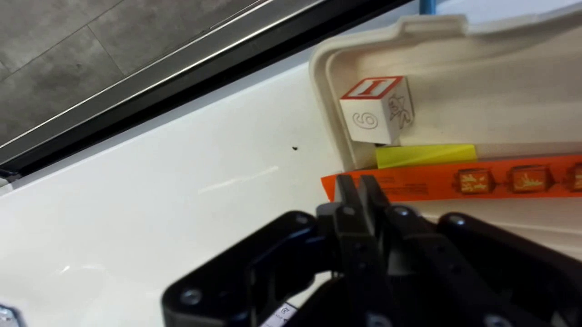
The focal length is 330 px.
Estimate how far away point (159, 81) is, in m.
0.31
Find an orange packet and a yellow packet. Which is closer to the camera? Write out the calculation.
Orange packet: pixel (514, 179), depth: about 18.4 cm
Yellow packet: pixel (425, 156), depth: about 21.0 cm
Compare the depths: 18.4 < 21.0
Answer: orange packet
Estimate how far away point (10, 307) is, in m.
0.51
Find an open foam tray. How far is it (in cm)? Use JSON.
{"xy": [482, 102], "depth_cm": 18.7}
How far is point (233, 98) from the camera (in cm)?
24.6
